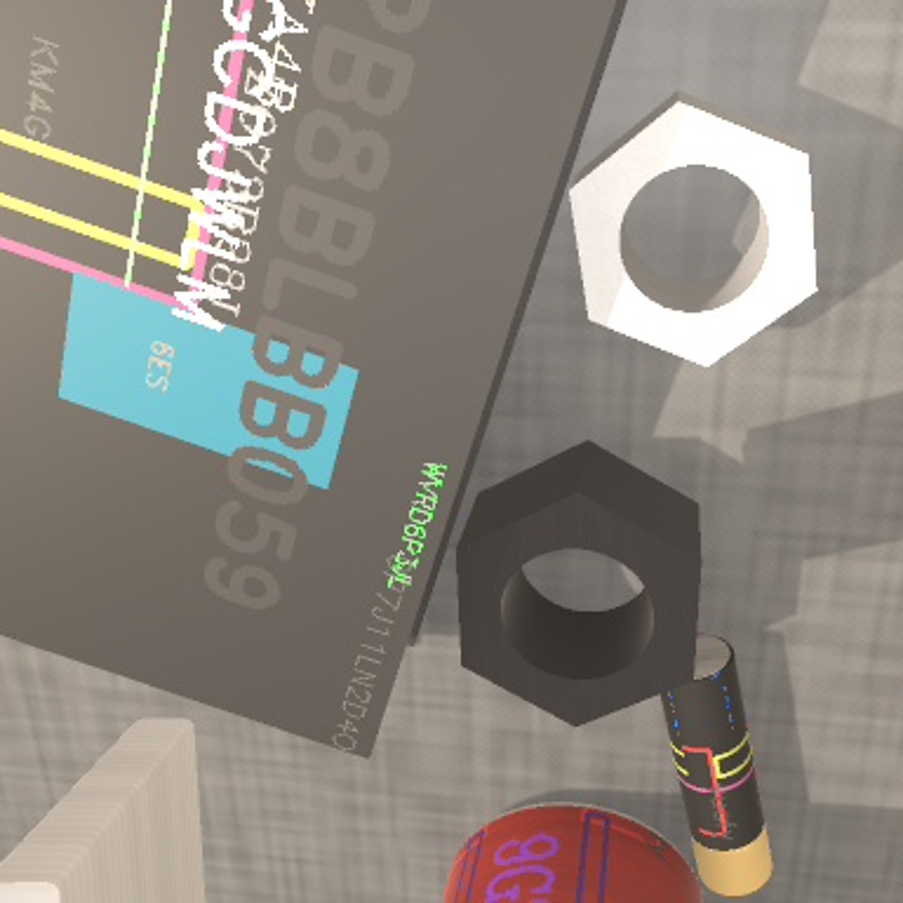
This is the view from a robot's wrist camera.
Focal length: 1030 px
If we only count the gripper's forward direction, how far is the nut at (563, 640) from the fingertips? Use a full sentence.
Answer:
Along the tool axis, the nut at (563, 640) sits beyond the tool tip by 6.7 centimetres.
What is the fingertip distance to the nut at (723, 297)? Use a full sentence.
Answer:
The gap between the jaw tips and the nut at (723, 297) is about 7.7 centimetres.
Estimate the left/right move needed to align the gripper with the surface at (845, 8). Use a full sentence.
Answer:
The side offset from the fingertips to the surface at (845, 8) works out to 4.1 centimetres to the right.
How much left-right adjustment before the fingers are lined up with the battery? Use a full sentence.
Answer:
To line the gripper up with the battery, it needs to move 2.9 centimetres to the right.
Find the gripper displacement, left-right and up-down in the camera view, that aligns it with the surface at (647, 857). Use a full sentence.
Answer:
In the plane perpendicular to the gripper's axis, the tool must move to align with the surface at (647, 857) by 1.8 centimetres to the right and 4.9 centimetres down.
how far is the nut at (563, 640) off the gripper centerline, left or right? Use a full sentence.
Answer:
Seen from the wrist camera, the nut at (563, 640) is offset from the fingertips by 0.2 centimetres to the right.
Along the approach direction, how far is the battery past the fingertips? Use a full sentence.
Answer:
Along where the gripper points, the separation between its tips and the battery is 6.7 centimetres.
